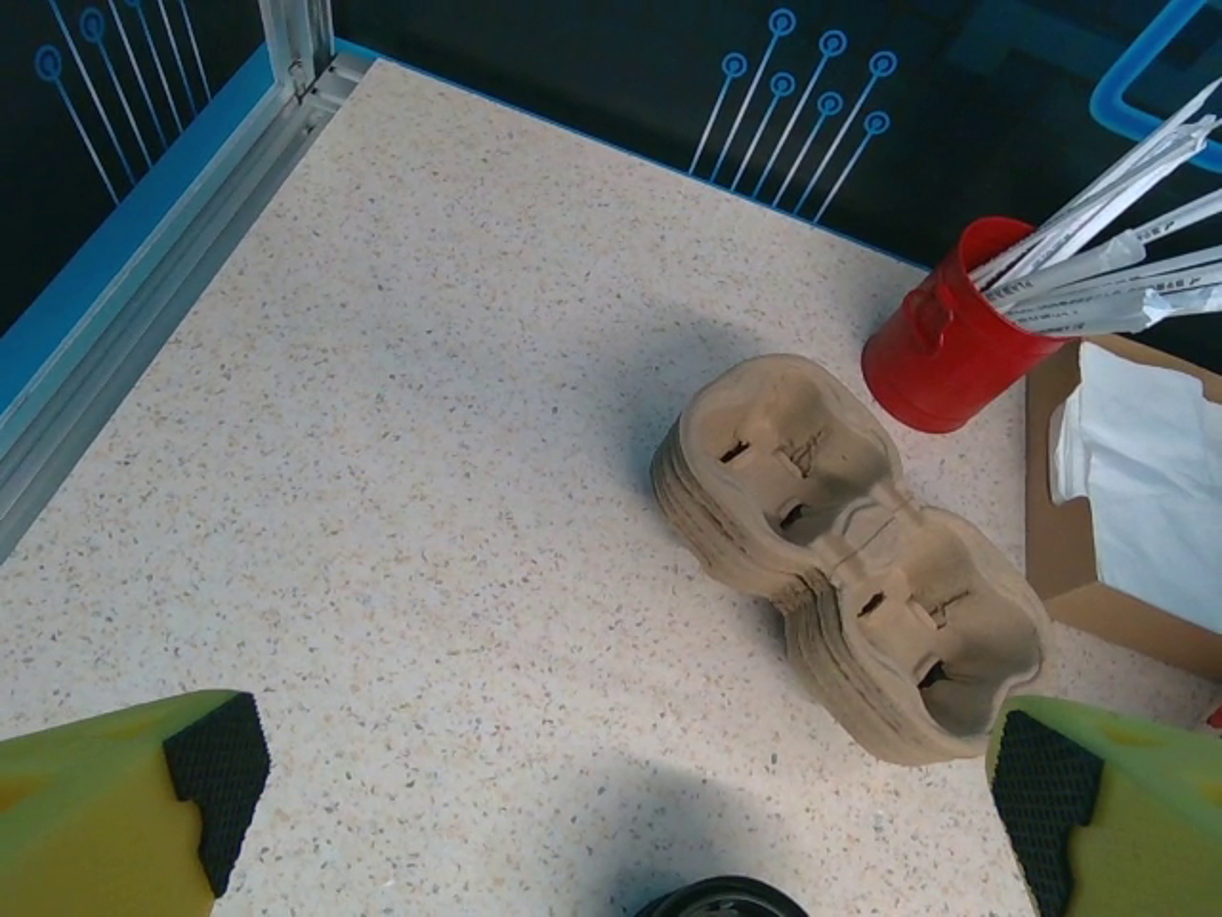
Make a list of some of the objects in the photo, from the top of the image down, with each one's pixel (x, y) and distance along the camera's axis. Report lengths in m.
- red metal cup: [946, 354]; 0.462 m
- white paper napkin: [1142, 444]; 0.503 m
- cardboard box: [1058, 539]; 0.468 m
- cardboard cup carrier: [909, 627]; 0.389 m

